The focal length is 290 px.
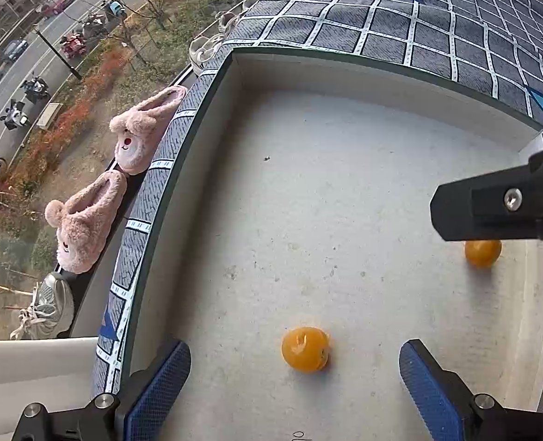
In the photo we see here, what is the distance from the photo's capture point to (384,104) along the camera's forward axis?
17.0 cm

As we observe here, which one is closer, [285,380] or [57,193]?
[285,380]

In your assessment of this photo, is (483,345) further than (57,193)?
No

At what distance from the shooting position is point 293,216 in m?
0.15

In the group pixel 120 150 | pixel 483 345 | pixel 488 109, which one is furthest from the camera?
pixel 120 150

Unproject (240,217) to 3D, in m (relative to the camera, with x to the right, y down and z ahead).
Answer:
(-0.017, -0.002, 0.157)

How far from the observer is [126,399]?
0.06m

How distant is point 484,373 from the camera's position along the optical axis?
0.355ft

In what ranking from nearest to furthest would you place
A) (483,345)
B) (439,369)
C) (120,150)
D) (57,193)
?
(439,369)
(483,345)
(120,150)
(57,193)

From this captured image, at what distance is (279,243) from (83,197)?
642mm

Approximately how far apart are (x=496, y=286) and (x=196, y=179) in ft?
0.59

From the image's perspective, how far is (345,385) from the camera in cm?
12.0

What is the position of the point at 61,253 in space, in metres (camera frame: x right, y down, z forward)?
(-0.511, 0.055, 0.552)

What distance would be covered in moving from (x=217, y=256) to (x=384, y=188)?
0.10 m

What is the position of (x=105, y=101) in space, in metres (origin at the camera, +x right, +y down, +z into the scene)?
(-1.183, -0.883, 1.665)

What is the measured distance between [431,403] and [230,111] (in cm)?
18.6

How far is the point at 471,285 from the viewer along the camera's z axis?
0.412ft

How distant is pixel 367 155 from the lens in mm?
159

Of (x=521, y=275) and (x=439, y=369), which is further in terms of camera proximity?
(x=521, y=275)

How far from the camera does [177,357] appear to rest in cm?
9.4

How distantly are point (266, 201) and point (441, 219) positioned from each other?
0.308ft

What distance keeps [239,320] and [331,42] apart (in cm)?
22.0

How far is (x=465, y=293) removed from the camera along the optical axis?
0.12m
